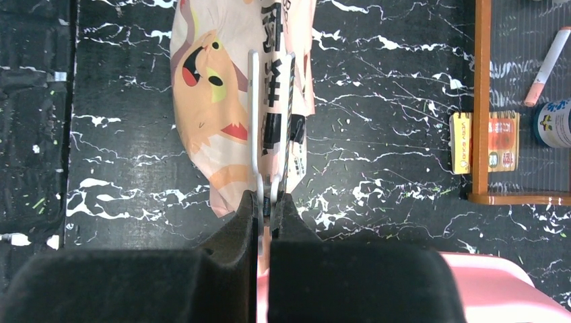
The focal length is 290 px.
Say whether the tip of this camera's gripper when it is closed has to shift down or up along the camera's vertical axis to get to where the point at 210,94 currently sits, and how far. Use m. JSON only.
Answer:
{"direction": "up", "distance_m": 0.071}

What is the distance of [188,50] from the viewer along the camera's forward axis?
224 mm

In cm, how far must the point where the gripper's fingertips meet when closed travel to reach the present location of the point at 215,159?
8.8

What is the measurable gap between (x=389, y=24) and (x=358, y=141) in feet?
0.51

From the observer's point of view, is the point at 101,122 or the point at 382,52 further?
the point at 382,52

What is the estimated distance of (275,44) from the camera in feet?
0.51

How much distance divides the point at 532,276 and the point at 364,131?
0.34 meters

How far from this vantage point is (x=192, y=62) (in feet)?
0.72

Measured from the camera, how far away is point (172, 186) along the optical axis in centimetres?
31.1

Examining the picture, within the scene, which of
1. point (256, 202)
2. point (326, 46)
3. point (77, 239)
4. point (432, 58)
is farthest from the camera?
point (432, 58)

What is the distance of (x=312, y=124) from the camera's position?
344 millimetres

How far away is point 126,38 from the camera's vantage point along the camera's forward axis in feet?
0.98

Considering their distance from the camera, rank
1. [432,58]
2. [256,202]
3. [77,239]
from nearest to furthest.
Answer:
1. [256,202]
2. [77,239]
3. [432,58]

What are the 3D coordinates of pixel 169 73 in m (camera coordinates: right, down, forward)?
(-0.124, -0.097, 0.309)

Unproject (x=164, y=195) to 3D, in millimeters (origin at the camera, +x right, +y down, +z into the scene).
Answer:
(-129, 33, 309)

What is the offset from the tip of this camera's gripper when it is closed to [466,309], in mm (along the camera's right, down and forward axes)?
(142, 91, 66)

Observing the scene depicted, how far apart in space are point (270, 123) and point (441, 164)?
32.2 centimetres

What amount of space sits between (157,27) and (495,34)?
1.409 feet

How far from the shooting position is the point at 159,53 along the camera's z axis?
0.31 meters

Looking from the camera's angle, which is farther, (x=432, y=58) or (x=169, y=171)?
(x=432, y=58)

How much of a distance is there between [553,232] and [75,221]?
0.62 m

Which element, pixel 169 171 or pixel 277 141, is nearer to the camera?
pixel 277 141

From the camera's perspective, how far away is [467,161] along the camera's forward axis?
380 millimetres

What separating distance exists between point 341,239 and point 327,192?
5.9 cm

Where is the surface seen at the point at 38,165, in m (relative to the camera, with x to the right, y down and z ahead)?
(-0.244, 0.001, 0.285)

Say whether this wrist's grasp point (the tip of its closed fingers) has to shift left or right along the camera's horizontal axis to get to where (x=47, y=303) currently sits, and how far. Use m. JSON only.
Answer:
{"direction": "left", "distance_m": 0.017}

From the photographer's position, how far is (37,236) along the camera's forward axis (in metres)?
0.28
